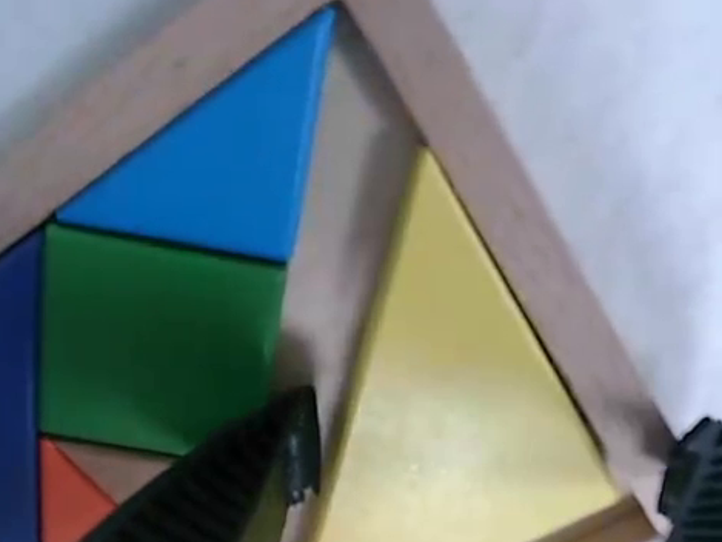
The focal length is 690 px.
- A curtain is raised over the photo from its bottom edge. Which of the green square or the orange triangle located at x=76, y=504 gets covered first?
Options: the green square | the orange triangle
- the orange triangle
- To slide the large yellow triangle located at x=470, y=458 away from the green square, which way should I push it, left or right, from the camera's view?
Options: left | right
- right
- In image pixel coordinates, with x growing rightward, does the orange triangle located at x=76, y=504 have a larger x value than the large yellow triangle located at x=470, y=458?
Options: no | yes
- no
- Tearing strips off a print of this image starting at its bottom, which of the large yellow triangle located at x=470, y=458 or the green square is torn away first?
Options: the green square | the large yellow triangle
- the large yellow triangle
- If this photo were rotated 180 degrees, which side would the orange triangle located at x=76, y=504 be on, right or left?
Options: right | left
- right
